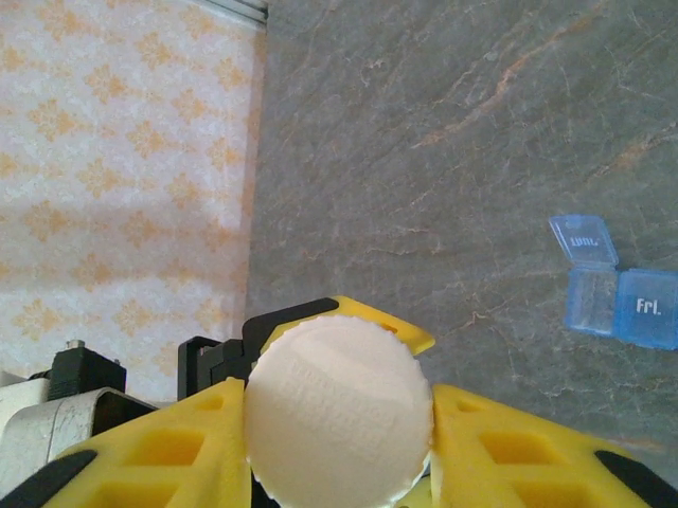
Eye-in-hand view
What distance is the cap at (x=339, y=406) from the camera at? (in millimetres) 84 millimetres
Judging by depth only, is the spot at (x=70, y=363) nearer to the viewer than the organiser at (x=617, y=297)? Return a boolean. True
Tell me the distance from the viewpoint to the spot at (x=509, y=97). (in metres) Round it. 0.31 metres
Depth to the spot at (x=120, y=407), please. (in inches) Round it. 4 inches
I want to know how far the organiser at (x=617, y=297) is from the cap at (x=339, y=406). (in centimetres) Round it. 21 centimetres
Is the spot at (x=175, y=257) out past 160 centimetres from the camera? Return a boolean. False
